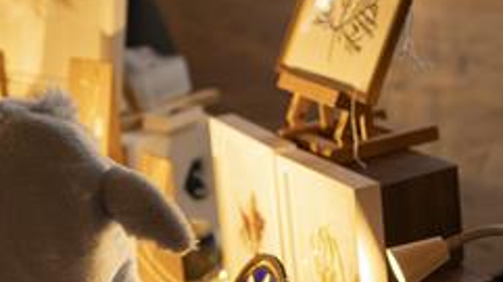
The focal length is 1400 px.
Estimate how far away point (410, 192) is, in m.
1.83
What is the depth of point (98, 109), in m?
2.24
